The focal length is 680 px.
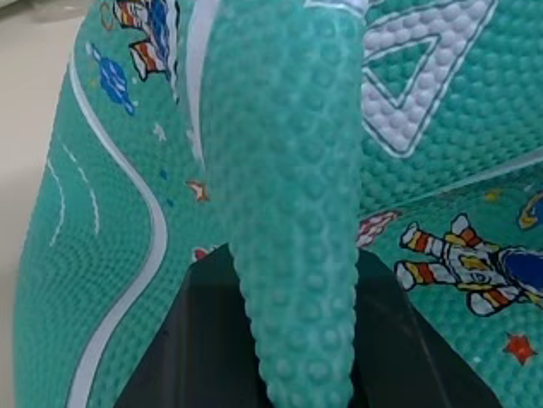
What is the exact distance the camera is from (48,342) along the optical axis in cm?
12.4

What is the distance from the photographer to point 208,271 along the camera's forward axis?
0.077 metres

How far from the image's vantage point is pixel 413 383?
6.4 centimetres

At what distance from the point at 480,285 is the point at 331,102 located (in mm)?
65

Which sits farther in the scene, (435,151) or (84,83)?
(84,83)

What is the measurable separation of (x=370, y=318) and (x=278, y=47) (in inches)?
1.16

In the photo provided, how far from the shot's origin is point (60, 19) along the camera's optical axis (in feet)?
1.202

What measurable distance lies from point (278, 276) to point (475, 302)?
63 millimetres

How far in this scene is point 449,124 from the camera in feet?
0.326

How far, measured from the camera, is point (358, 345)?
0.221ft

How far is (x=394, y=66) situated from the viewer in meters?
0.093

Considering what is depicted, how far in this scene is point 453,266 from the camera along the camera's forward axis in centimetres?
11.9

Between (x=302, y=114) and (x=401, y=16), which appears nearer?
(x=302, y=114)

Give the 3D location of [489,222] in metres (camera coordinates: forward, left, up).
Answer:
(0.127, -0.039, -0.003)

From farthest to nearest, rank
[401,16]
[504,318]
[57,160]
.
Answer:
1. [57,160]
2. [504,318]
3. [401,16]

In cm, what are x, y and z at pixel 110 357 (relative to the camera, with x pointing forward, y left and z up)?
(11.0, 2.7, -2.5)

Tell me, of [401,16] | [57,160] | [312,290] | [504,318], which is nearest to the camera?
[312,290]

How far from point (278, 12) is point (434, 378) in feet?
0.125

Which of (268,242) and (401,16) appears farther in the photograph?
(401,16)

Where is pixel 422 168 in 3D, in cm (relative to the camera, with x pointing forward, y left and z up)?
(10.1, -2.2, 0.5)

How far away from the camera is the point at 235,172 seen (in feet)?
0.218

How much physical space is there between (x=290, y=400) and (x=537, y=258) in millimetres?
81

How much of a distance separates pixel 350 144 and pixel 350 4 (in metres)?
0.015
